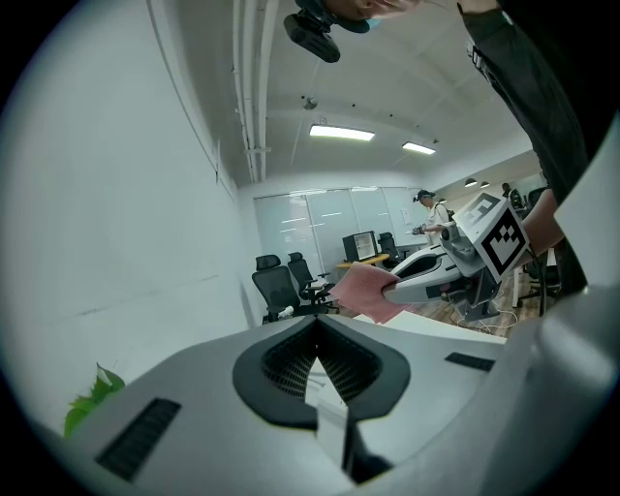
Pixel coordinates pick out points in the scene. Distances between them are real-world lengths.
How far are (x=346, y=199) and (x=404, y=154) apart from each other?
2582 millimetres

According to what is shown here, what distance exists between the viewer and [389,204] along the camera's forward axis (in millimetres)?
3625

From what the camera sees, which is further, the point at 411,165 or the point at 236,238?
the point at 411,165

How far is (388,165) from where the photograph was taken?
3.737 meters

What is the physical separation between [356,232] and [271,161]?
246.5cm

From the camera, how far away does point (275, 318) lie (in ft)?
4.491

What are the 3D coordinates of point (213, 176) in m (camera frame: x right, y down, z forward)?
(-1.023, -0.728, 1.273)

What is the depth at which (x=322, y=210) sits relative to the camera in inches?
122.77

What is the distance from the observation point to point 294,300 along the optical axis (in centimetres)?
180.3

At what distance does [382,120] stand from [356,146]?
1016 millimetres

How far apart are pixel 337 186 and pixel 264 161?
172.7cm

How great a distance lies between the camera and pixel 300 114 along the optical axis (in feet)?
6.343

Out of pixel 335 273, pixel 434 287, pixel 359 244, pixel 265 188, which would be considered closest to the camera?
pixel 434 287

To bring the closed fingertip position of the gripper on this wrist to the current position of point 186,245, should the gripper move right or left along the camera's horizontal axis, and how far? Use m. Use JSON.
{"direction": "left", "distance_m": 0.696}

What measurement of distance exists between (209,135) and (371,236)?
2807 millimetres

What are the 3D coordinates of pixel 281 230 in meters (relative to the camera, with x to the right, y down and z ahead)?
(-0.602, -0.326, 2.856)

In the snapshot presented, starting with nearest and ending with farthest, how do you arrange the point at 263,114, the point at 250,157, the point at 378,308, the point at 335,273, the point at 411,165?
the point at 378,308 → the point at 263,114 → the point at 250,157 → the point at 335,273 → the point at 411,165

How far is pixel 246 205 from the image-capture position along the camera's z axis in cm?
266.4

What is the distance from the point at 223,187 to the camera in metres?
1.624

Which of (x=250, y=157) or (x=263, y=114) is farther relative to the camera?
(x=250, y=157)

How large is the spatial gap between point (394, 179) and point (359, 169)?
4.091 ft

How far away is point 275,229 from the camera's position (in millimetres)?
2824

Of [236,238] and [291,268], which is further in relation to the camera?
[291,268]

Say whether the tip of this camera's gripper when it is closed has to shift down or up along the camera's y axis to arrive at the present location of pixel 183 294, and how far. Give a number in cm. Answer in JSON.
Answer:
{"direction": "down", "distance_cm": 17.6}

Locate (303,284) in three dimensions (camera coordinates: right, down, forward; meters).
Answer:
(-0.139, 0.660, 2.483)

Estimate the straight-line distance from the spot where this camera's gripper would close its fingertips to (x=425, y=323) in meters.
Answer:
0.562

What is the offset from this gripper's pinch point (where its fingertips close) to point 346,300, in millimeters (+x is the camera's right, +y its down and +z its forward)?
(42, 26, 92)
